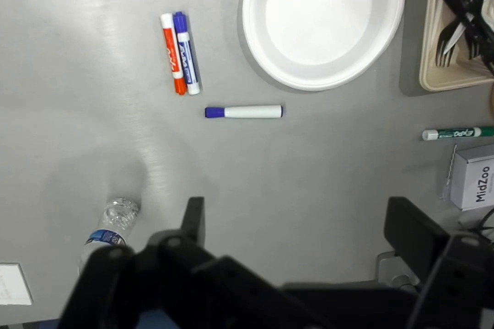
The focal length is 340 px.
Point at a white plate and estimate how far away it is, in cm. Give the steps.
Location: (323, 27)
Edges: (247, 45), (387, 45)
Size in pixels = 387 - 247 = 140 px
Physical size: about 20.7 cm
Depth = focal length * physical size / size in pixels = 340 * 20.7 / 140 = 50.3 cm
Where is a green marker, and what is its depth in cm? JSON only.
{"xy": [458, 134], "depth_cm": 58.2}
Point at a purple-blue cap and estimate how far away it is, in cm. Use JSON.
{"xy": [215, 113], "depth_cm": 54.7}
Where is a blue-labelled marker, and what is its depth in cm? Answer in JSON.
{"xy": [187, 56], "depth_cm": 50.1}
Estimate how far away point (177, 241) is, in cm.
11.5
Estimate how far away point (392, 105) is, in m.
0.569
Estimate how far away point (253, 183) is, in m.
0.643
